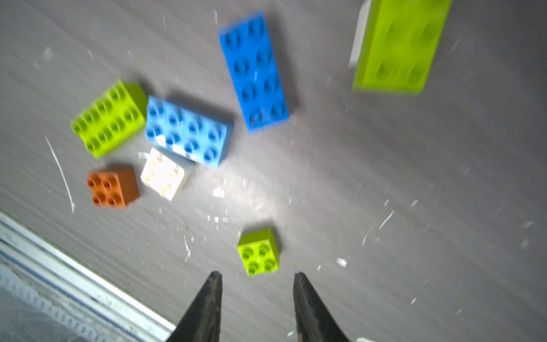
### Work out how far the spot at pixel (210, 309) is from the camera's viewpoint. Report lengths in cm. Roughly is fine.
7 cm.

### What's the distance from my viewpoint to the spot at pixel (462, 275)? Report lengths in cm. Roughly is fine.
17 cm.

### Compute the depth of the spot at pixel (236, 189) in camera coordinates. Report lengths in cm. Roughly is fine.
18 cm.

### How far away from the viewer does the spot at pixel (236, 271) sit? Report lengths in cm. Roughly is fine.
21 cm.

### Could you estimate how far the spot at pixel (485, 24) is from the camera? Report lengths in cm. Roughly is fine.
12 cm.

